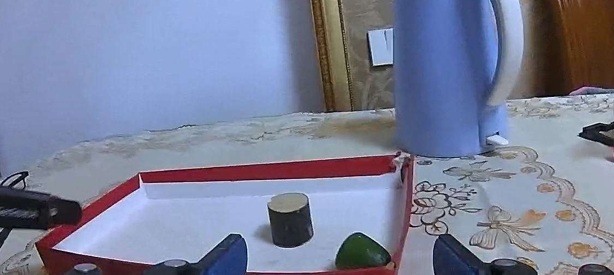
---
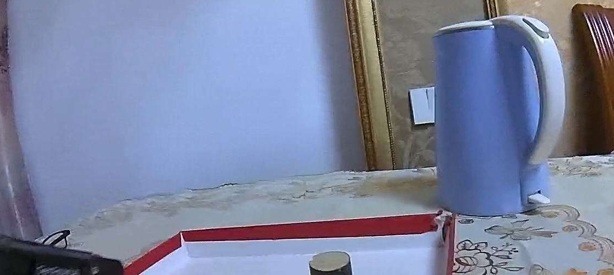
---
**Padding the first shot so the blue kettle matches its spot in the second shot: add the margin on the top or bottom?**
Top.

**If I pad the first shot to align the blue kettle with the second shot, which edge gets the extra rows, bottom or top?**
Top.

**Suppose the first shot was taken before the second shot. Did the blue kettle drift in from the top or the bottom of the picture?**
The top.

